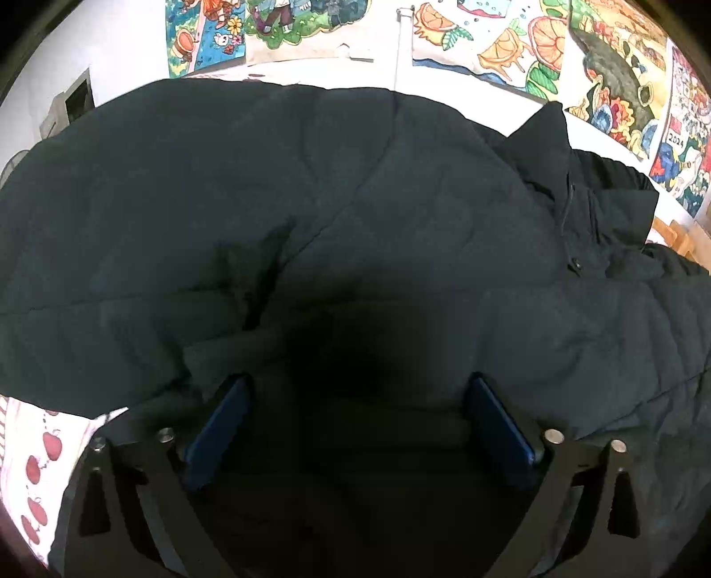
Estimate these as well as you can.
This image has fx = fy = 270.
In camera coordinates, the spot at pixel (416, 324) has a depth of 5 inches.
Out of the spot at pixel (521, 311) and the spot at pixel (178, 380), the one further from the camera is the spot at pixel (521, 311).
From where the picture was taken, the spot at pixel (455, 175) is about 6 inches away.
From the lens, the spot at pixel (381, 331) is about 5 inches away.
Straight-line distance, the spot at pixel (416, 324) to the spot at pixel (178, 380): 5 inches.
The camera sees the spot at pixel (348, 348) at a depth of 5 inches.
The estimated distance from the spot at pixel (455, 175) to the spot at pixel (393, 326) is 4 inches.
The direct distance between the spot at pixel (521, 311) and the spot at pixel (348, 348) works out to 4 inches.
